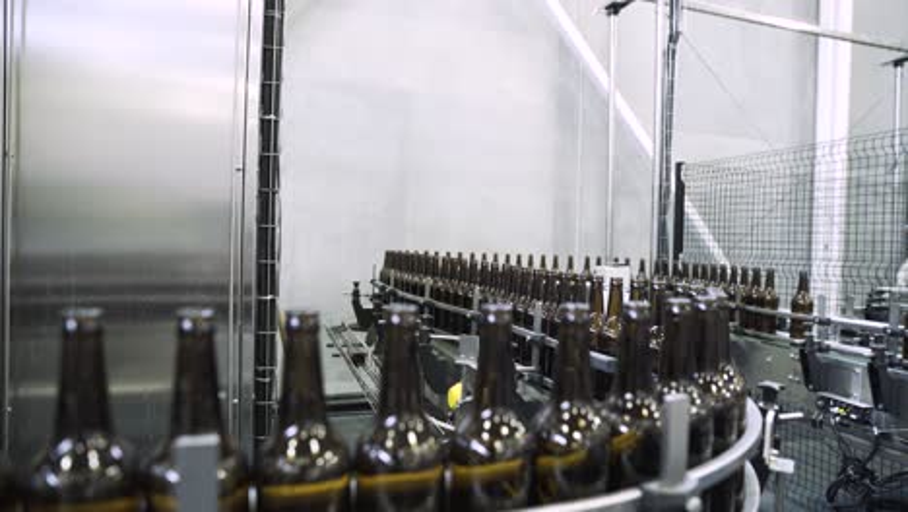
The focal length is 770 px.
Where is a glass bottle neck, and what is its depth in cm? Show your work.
Position in the image: (301, 381)
Edges: (301, 421), (303, 332)
Apparent size = √((303 - 301)² + (421 - 332)²) = 89 px
Actual size ≈ 6.5 cm
Depth = focal length × actual size / apparent size = 770 × 6.5 / 89 = 56.2 cm
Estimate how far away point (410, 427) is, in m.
0.569
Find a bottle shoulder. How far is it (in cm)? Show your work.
Position in the image: (84, 470)
Edges: (30, 474), (134, 464)
Apparent size = √((134 - 30)² + (474 - 464)²) = 104 px
Actual size ≈ 6.7 cm
Depth = focal length × actual size / apparent size = 770 × 6.7 / 104 = 49.6 cm
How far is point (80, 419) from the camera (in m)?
0.489
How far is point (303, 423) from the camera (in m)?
0.552
